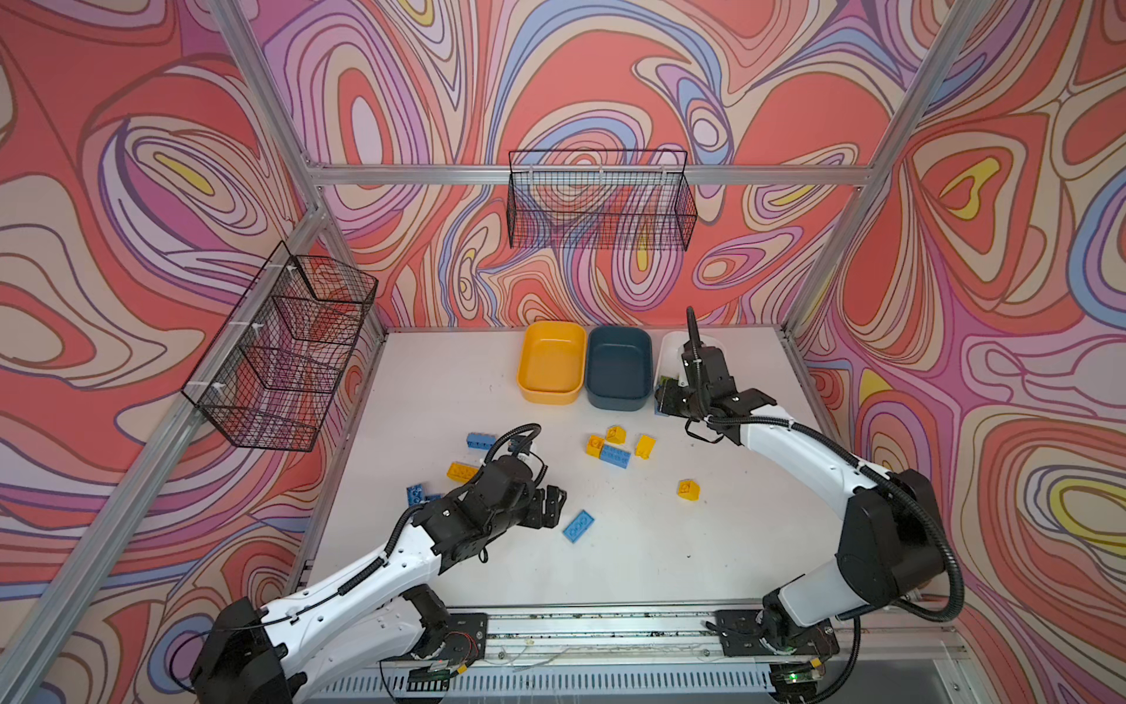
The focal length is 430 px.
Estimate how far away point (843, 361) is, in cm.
105.3
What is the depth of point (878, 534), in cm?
43.5
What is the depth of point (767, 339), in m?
1.24
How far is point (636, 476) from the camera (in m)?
0.95
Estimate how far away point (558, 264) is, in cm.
114.1
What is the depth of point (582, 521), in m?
0.88
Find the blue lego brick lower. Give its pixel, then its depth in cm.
(583, 522), 87.8 cm
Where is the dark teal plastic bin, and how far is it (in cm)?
(620, 360), 114.9 cm
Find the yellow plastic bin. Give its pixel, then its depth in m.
(553, 356), 1.162 m
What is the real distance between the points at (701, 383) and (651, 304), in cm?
59.9
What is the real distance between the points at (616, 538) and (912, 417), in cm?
62.2
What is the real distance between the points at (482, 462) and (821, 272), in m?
1.02
